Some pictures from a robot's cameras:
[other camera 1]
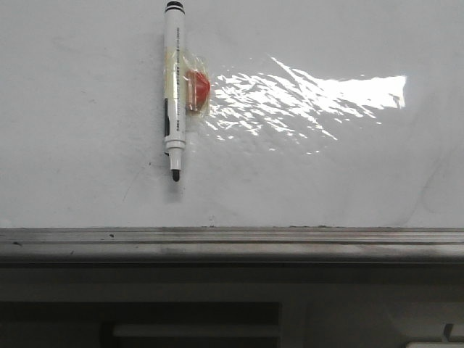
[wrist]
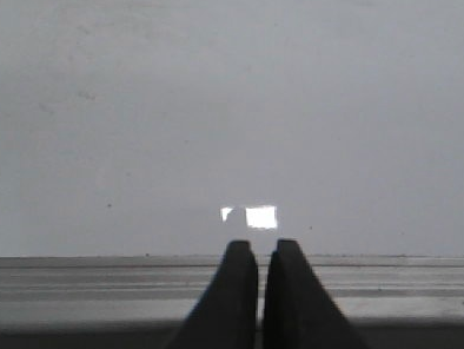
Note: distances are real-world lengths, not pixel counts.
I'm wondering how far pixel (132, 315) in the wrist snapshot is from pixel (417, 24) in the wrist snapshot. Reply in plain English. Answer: About 12.9 cm apart.
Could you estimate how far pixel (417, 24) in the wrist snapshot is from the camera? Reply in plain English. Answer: Looks like 19.1 cm.
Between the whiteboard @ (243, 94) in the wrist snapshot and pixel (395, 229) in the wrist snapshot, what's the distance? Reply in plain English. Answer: They're about 6.5 cm apart.
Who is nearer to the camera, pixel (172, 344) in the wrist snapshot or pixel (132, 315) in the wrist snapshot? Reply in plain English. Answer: Pixel (172, 344) in the wrist snapshot is closest.
